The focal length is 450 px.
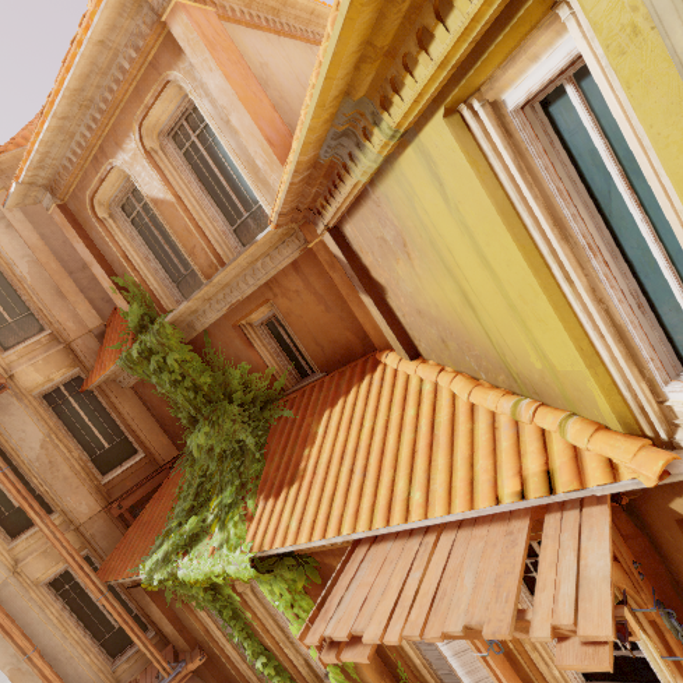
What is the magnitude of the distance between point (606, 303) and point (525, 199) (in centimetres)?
101

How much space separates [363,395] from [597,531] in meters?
3.90

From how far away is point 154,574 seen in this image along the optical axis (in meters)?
8.12

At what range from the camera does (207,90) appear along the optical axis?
709 cm

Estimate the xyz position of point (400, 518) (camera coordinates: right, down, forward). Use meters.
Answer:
(0.65, 1.96, 4.86)

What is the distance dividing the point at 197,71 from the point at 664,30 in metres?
6.86

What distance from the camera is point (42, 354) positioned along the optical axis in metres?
11.3

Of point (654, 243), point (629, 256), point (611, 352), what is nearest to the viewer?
point (654, 243)

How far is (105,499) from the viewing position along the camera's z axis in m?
11.3

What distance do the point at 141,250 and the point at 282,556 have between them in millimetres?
6827

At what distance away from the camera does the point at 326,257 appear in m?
7.08

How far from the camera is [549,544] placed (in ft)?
12.3

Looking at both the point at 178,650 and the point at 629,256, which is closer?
the point at 629,256

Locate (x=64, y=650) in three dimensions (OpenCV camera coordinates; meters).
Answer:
(-6.36, 7.14, 10.44)

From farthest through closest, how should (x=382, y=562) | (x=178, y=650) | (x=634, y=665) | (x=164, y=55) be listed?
(x=178, y=650) → (x=164, y=55) → (x=634, y=665) → (x=382, y=562)

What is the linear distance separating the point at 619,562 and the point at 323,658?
318 centimetres

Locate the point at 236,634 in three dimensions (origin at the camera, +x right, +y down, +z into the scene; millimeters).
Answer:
(-2041, 5772, 8761)

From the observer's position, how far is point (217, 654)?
404 inches

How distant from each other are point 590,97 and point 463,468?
136 inches

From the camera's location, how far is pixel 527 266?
137 inches

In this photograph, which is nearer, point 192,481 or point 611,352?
point 611,352

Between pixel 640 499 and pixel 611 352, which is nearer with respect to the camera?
pixel 611 352

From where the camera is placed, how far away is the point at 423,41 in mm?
2851
